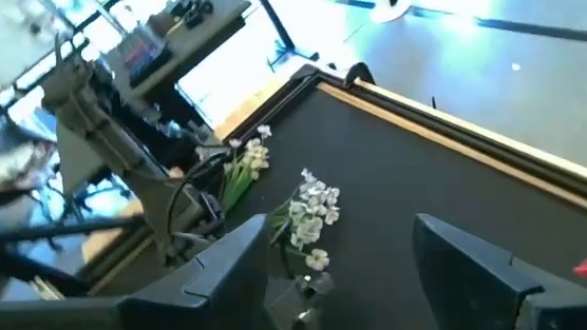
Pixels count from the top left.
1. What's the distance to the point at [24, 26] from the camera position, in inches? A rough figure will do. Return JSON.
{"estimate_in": 113}
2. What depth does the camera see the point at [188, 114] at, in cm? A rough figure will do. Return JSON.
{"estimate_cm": 113}
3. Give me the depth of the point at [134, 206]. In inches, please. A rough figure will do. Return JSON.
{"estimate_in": 37}
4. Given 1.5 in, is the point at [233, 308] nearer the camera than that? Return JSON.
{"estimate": false}
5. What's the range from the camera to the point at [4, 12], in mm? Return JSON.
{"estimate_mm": 2779}
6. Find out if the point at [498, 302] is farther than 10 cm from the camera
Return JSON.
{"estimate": false}
